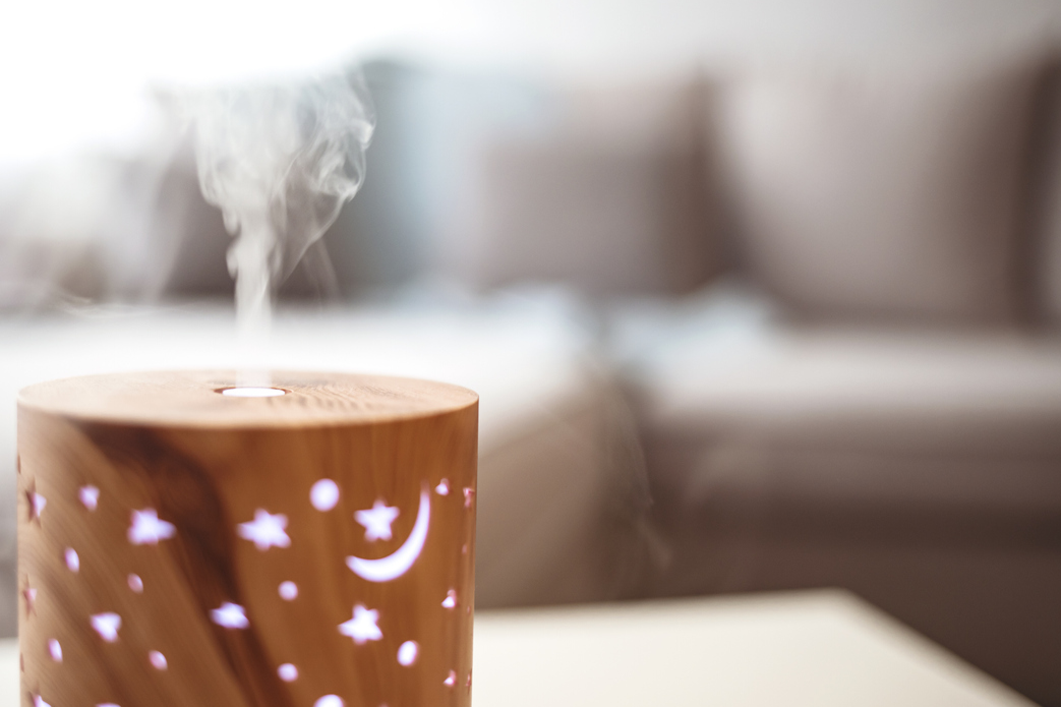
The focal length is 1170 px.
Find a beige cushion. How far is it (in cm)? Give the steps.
Position in the image: (883, 186)
Edge pixels: (722, 171), (1020, 198)
Size in the image = sqrt((1020 - 722)^2 + (198 - 171)^2) = 299 px
Actual size: about 46.0 cm
Depth = focal length * actual size / size in the image = 1170 * 46.0 / 299 = 180.0 cm
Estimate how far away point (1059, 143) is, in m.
1.864
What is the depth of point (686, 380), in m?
1.403
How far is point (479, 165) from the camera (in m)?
1.867
